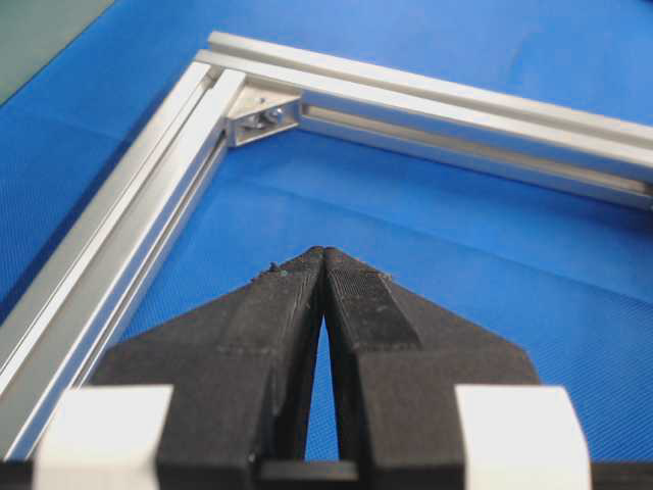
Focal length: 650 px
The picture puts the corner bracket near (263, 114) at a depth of 12.8 inches.
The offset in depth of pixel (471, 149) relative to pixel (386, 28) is -3.5 inches.
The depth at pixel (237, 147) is 13.1 inches.
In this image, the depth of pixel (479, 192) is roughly 12.6 inches.
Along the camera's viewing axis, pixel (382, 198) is 12.4 inches out.
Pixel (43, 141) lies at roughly 12.9 inches from the camera.
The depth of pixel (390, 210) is 12.2 inches.
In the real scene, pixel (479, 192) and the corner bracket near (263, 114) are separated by 4.5 inches, point to point.
